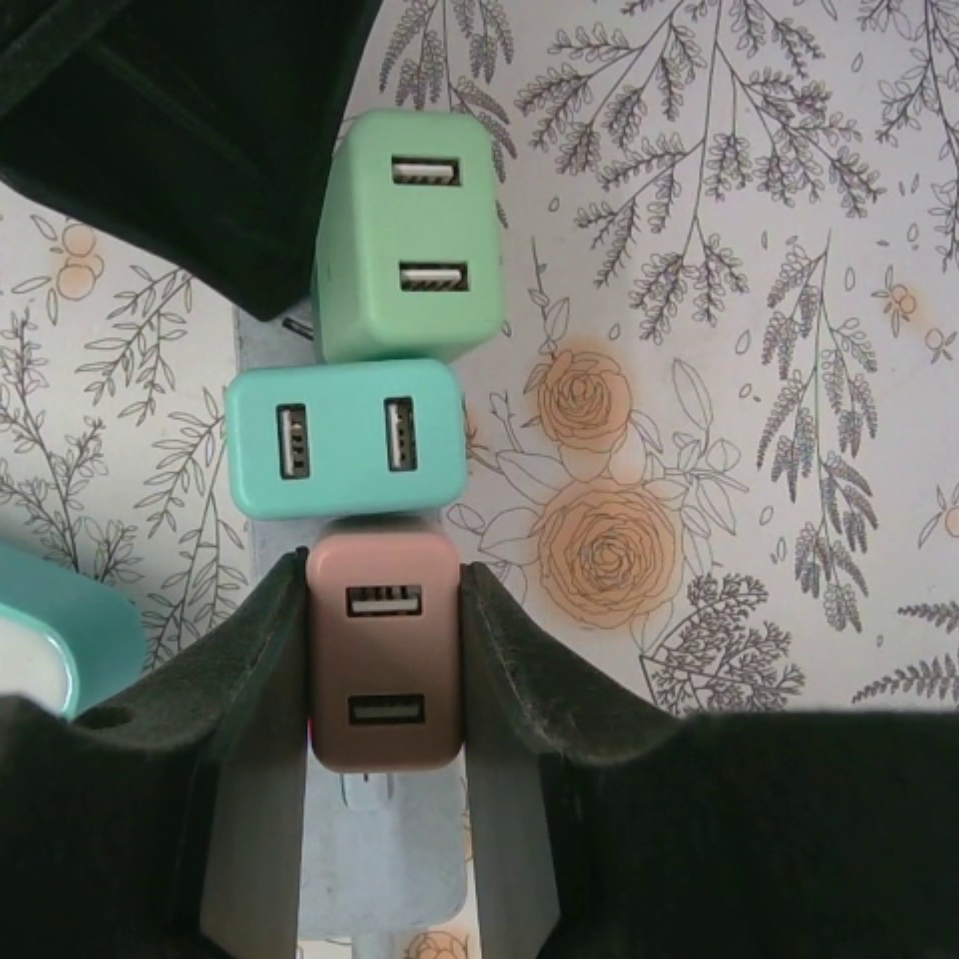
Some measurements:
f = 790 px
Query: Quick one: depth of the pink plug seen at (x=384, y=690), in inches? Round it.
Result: Depth: 5 in.
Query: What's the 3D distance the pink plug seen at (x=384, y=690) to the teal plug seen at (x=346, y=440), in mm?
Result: It's about 41 mm.
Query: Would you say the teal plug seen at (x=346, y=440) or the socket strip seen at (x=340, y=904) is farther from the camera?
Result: The socket strip lies farther out.
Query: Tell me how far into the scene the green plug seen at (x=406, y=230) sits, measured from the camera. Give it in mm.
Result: About 130 mm.
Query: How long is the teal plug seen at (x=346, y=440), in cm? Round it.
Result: Estimated 4 cm.
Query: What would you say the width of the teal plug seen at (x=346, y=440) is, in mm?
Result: It measures about 26 mm.
